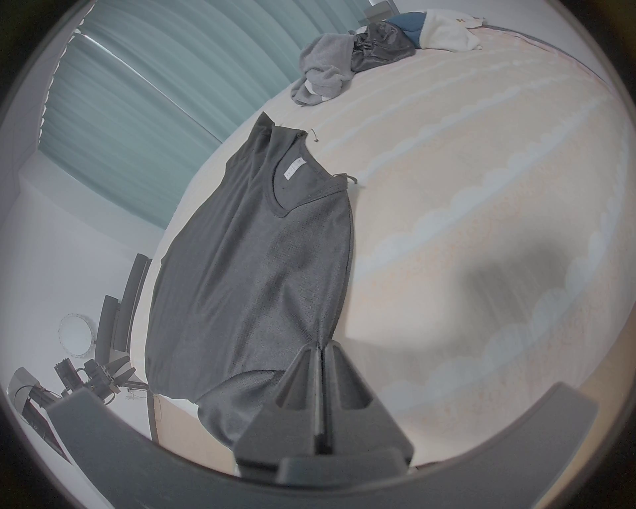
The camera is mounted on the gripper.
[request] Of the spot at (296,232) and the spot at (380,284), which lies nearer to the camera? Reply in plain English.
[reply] I'd say the spot at (380,284).
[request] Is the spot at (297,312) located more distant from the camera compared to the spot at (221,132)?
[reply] No
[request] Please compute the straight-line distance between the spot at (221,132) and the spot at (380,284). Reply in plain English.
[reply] roughly 176.5 centimeters
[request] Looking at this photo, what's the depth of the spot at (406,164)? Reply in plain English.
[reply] Estimated at 11.5 centimeters.
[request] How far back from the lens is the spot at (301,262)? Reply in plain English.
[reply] It's roughly 12.3 centimeters from the lens.
